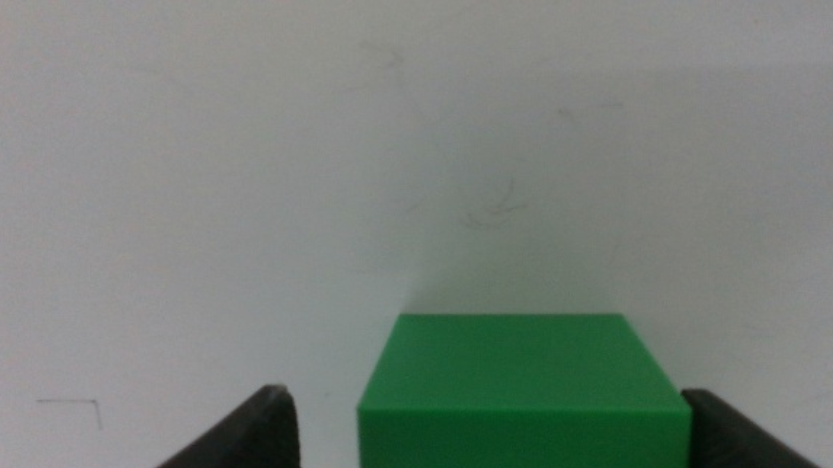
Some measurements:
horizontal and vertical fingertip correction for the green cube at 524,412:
Right 5 mm; up 14 mm
